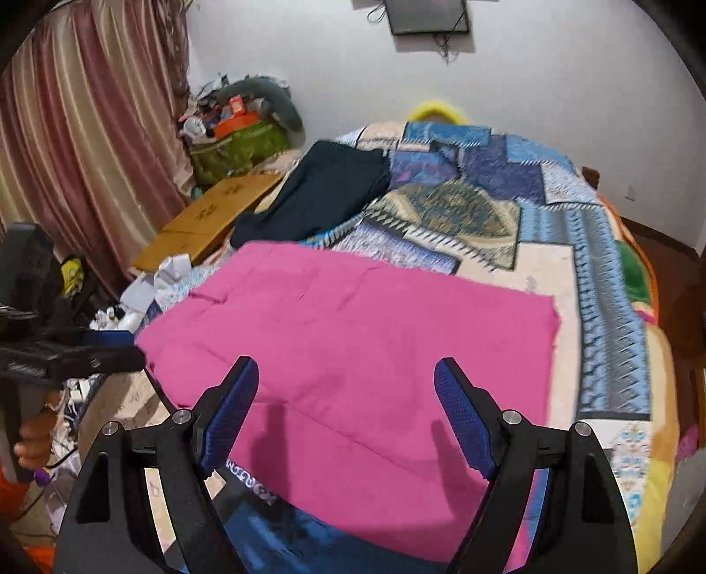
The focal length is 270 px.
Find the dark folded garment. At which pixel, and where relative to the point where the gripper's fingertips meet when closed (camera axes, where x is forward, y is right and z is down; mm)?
(327, 194), offset (336, -33, -210)

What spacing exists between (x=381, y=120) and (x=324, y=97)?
38.0cm

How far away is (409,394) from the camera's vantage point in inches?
6.05

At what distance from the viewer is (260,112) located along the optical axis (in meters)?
1.346

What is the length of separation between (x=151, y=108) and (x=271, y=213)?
170.8 centimetres

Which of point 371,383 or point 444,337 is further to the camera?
point 444,337

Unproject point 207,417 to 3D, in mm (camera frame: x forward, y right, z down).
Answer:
(72, -43, 39)

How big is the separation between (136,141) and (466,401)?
6.428 ft

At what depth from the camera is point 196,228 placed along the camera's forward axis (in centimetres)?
69.9

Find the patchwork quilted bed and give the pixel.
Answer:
[618, 287]

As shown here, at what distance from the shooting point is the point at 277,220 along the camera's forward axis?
0.477 metres

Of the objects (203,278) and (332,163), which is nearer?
(203,278)

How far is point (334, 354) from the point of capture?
0.571 ft

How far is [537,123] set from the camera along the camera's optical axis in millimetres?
926

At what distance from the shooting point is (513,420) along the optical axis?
66mm

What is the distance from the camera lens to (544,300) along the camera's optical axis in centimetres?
23.3

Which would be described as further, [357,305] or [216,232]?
[216,232]

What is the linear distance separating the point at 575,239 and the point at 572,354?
0.762 ft

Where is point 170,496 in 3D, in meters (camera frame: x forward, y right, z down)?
(0.040, -0.041, 0.048)
